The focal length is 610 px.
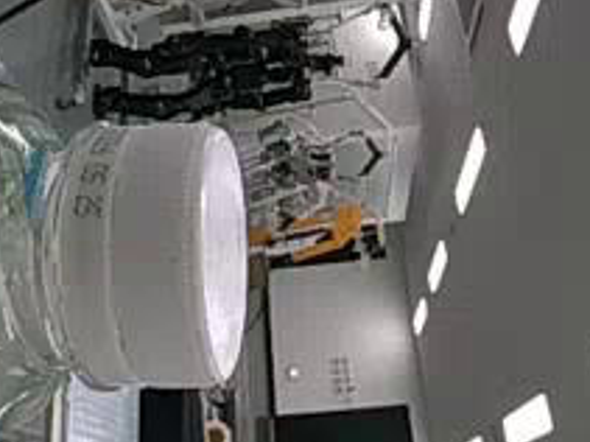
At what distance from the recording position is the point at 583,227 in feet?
11.641

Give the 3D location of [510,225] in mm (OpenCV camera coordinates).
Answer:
(1608, 39, 4635)

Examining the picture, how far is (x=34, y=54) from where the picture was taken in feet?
8.666

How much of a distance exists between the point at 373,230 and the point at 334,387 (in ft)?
5.898

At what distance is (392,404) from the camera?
6.614 metres

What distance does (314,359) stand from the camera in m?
6.716

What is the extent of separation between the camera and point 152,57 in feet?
10.272

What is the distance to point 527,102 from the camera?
4.246 m

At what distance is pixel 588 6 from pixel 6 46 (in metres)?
2.932

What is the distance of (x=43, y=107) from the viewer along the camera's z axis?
2652 mm

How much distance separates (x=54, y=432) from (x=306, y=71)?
2596mm

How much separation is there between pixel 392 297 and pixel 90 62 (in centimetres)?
472.5

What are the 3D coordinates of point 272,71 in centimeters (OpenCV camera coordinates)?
(-12.2, -77.1, 320.2)

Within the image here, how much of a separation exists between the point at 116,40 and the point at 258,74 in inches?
36.39

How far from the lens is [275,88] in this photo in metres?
3.305

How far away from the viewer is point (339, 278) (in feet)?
23.244

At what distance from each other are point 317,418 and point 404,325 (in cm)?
142.4

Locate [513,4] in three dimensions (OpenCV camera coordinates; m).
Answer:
(1.513, -1.506, 4.396)
